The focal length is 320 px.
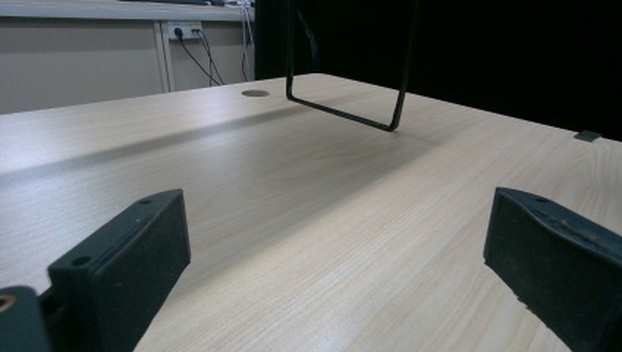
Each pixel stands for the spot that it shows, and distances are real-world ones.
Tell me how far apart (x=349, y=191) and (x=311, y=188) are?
0.033 metres

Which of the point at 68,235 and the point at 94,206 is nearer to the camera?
the point at 68,235

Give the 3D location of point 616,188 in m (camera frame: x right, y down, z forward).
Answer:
(0.296, 0.012, 0.306)

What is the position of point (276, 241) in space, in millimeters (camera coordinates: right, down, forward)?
(-23, 43, 211)

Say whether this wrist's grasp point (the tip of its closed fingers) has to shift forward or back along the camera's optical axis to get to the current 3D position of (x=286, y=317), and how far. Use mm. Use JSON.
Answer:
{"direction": "forward", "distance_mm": 46}

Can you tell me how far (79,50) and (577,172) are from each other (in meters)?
1.659

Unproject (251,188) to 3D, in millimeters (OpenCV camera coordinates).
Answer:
(-50, 10, 270)

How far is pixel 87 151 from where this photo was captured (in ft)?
1.039

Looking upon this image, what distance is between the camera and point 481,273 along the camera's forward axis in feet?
0.636

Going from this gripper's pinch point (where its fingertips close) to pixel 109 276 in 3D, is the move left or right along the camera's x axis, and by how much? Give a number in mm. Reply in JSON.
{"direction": "left", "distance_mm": 46}

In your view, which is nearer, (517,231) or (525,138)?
(517,231)

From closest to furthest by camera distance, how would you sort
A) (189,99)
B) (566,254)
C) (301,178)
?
(566,254)
(301,178)
(189,99)

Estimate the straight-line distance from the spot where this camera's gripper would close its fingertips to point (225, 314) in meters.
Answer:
0.093

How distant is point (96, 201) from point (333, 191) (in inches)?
7.28

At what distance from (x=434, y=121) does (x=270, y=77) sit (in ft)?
3.993

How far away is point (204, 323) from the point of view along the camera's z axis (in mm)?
154

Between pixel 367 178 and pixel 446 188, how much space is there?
0.234 ft

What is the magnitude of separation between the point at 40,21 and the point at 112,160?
1.355 m

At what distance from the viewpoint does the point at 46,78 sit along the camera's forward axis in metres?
1.270

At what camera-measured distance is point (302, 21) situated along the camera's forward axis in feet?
4.773

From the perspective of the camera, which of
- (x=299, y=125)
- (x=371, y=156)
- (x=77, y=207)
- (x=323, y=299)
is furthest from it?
(x=299, y=125)

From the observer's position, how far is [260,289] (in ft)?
0.572

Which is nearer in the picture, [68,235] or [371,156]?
[68,235]

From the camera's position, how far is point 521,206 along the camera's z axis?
0.242 ft

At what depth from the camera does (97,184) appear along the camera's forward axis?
0.262 metres

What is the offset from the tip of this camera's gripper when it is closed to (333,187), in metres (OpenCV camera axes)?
(0.010, 0.002, 0.166)

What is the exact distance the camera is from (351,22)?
127.4 cm
